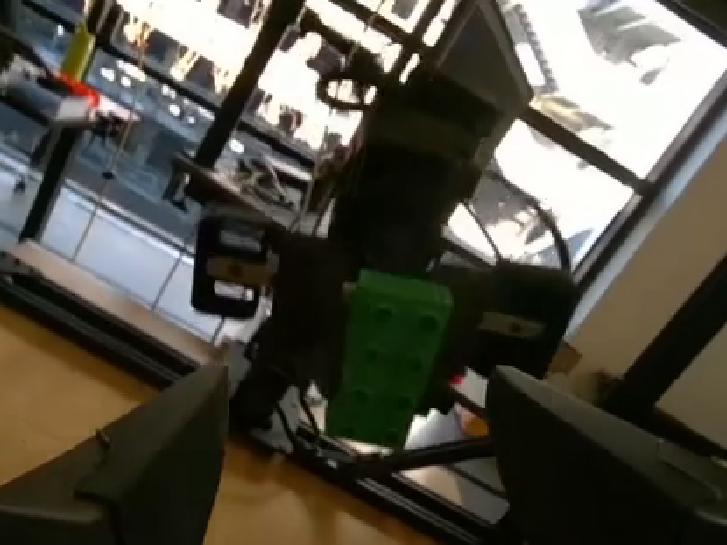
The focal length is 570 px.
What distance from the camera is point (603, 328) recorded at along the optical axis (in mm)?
3310

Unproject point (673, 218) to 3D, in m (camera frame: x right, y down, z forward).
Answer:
(1.629, -0.284, 3.183)

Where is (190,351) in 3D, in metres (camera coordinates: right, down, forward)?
(-0.235, 0.107, 0.743)

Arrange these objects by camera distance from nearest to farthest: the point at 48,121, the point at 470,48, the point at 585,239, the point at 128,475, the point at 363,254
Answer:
the point at 128,475 → the point at 363,254 → the point at 470,48 → the point at 48,121 → the point at 585,239

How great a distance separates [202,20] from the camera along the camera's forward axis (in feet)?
10.293

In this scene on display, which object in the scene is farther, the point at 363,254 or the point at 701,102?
the point at 701,102

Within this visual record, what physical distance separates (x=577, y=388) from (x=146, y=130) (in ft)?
9.537

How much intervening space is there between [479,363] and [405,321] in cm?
11.2

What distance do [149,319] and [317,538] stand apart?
36.9 cm

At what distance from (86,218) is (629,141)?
9.962 feet

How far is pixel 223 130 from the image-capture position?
1.171m

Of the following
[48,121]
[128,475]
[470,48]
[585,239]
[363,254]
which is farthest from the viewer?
[585,239]

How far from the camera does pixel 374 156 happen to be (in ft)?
0.987

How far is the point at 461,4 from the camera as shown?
0.851 meters

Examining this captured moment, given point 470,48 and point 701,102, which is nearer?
point 470,48

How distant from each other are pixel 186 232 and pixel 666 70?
2.809 meters

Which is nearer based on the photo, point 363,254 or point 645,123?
point 363,254

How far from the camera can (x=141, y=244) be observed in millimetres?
2976

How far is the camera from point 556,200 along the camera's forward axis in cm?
350.1

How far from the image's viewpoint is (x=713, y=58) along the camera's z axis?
128.95 inches

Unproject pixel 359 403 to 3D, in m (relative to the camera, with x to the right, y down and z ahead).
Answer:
(-0.002, 0.054, 0.233)

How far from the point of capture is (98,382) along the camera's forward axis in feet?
1.997

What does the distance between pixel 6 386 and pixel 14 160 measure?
3070mm
